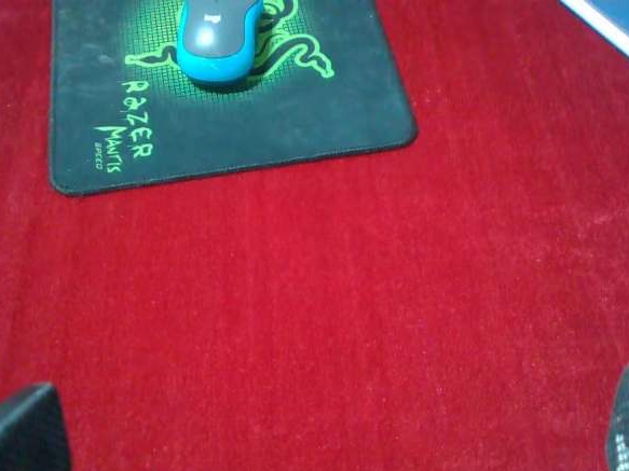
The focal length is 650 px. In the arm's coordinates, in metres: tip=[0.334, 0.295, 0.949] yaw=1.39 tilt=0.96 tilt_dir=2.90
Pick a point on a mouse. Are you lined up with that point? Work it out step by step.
Mouse: pixel (218, 29)
Spot straight below the gripper: below the picture
Error right in the picture ≈ -0.051 m
Error up in the picture ≈ 0.333 m
Picture right, in the arm's axes = (cos(yaw), sin(yaw)) = (cos(1.39), sin(1.39)) = (0.180, 0.984)
Picture up, in the arm's axes = (-sin(yaw), cos(yaw)) = (-0.984, 0.180)
Move = error right · picture right + error up · picture up = -0.051 · (0.180, 0.984) + 0.333 · (-0.984, 0.180) = (-0.337, 0.010) m
New position = tip + move = (0.334, 0.295) + (-0.337, 0.010) = (-0.003, 0.305) m
Length of the move = √((-0.337)² + 0.010²) = 0.337 m
Lined up (within 0.02 m)? 0.337 ≥ 0.02, so no
